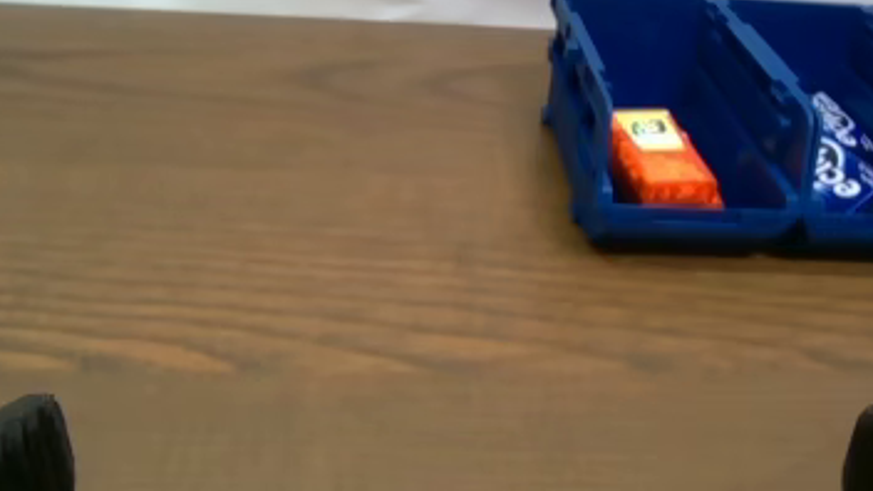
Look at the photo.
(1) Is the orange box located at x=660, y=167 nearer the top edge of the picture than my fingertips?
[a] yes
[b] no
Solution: a
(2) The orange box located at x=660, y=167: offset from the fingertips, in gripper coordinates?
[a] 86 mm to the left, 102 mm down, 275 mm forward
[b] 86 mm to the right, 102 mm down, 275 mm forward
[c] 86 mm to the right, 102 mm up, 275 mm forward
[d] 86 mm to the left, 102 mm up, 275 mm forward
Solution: b
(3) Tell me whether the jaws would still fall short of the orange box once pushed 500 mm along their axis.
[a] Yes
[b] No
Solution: b
